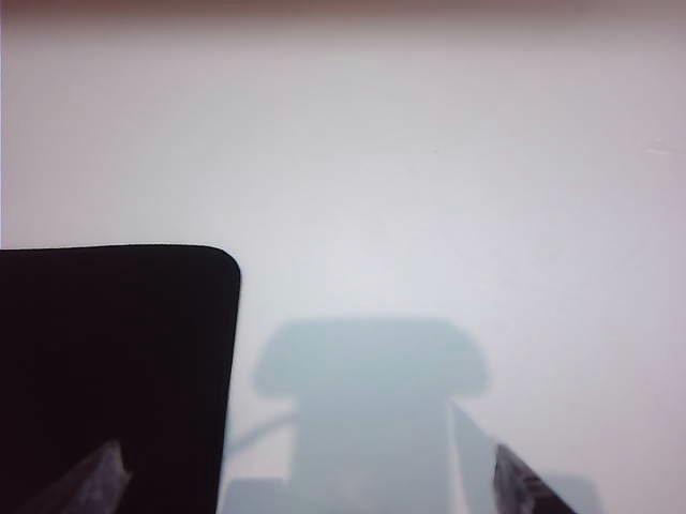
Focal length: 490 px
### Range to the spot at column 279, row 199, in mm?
225 mm.

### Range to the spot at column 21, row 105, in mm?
253 mm.

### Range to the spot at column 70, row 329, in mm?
196 mm.

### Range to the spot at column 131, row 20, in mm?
281 mm.

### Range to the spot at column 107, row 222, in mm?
221 mm.

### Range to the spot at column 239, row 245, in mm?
214 mm.

